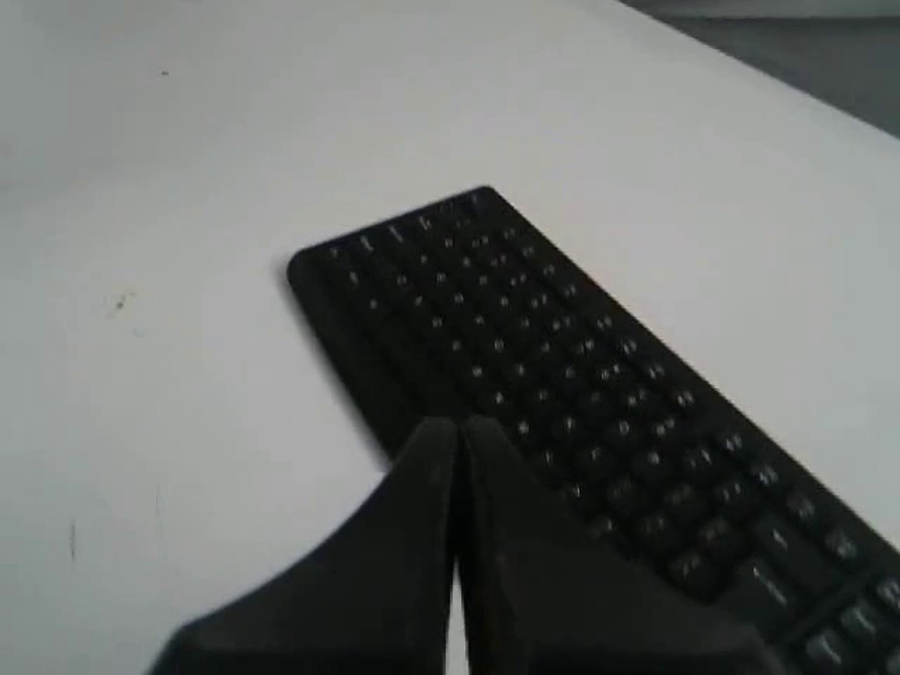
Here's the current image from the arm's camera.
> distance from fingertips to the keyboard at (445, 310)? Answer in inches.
approx 9.5 in
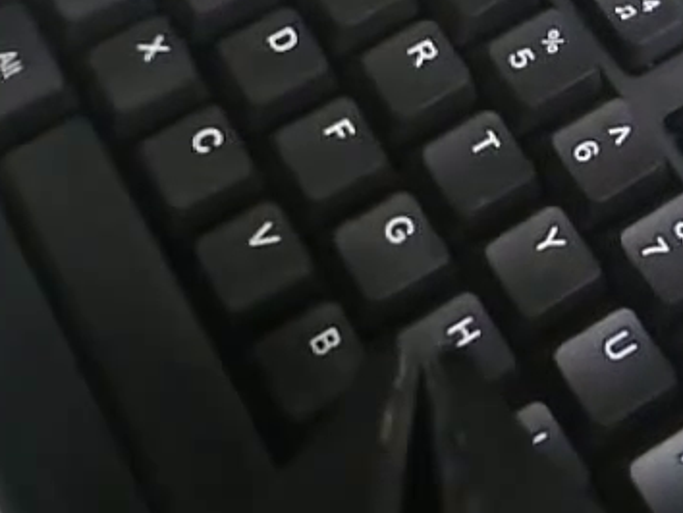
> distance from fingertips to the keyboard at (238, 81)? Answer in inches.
approx 2.7 in
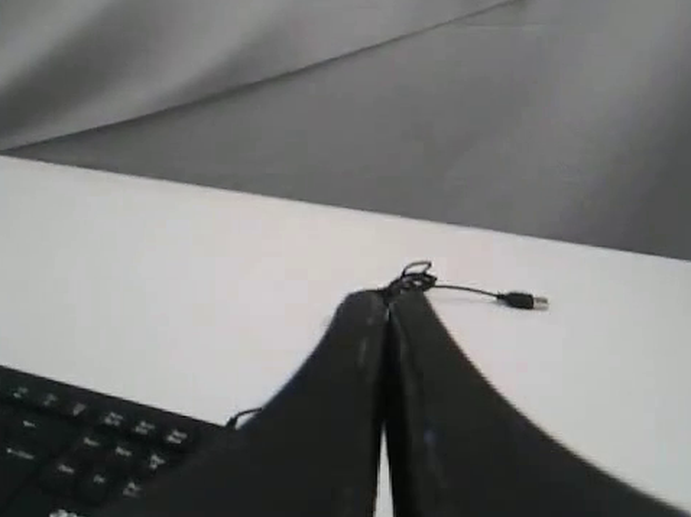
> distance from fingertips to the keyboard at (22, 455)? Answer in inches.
approx 12.4 in
